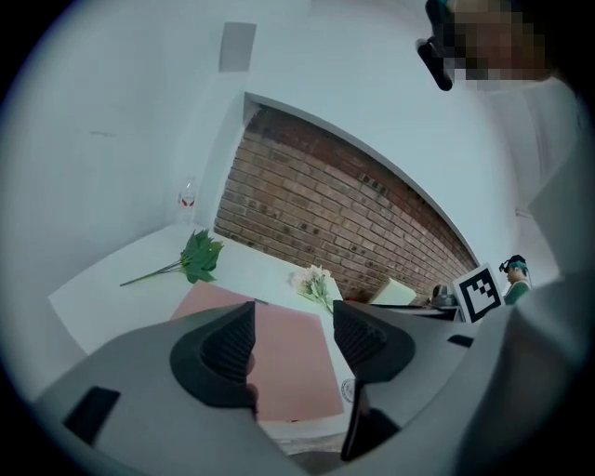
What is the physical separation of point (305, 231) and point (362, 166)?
514 millimetres

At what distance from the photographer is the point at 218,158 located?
1.839ft

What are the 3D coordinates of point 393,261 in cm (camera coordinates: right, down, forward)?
(75.6, 19.0, 96.2)

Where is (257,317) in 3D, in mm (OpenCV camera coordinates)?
(-84, 171, 269)

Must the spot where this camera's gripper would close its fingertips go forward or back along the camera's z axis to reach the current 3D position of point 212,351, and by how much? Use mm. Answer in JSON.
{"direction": "back", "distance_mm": 66}

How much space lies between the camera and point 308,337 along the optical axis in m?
0.274

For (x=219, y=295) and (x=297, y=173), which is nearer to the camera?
(x=219, y=295)

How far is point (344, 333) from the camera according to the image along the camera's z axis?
8.0 centimetres

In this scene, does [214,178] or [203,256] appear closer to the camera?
[203,256]

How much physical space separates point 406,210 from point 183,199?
1267 millimetres

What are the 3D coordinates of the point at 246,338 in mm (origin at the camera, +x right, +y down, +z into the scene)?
(-31, 64, 74)

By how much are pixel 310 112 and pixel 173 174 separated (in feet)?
2.153

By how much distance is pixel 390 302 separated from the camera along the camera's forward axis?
81.7cm

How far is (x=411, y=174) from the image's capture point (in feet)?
1.980

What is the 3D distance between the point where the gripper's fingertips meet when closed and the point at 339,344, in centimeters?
4.2

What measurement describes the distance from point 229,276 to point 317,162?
696 millimetres

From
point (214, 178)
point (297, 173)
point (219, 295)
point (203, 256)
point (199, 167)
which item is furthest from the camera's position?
point (297, 173)

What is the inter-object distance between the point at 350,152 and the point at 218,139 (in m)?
0.676

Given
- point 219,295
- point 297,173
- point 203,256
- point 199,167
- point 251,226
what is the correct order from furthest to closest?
point 251,226 → point 297,173 → point 199,167 → point 203,256 → point 219,295

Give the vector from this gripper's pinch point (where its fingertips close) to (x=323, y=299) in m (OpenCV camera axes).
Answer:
(0.093, 0.179, 0.382)

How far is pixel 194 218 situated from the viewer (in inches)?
23.04

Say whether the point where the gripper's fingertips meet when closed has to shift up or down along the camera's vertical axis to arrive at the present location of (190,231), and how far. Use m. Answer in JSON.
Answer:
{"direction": "up", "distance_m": 0.081}

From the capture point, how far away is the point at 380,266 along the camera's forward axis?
965 mm

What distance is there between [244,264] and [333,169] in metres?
0.666

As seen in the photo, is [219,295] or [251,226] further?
[251,226]

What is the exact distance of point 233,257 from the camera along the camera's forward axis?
0.513 m

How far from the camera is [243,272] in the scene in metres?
0.465
